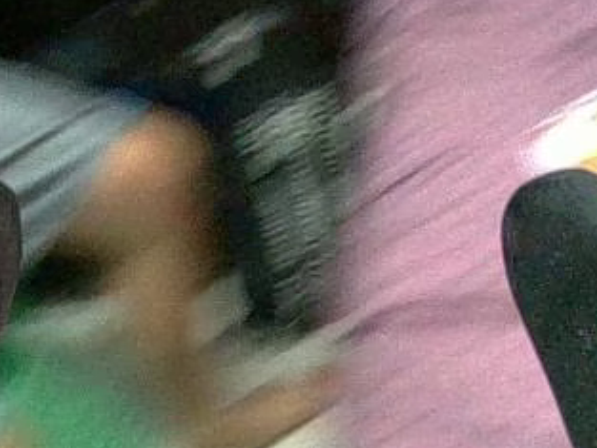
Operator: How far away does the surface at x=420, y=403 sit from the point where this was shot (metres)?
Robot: About 0.491 m.
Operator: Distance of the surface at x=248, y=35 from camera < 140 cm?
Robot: yes
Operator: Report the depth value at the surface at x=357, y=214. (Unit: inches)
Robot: Maybe 27.2 in.
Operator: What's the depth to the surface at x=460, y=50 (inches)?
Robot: I'd estimate 32.3 in.
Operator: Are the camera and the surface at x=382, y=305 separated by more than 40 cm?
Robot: yes
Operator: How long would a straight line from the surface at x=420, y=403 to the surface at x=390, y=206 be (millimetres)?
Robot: approx 218 mm
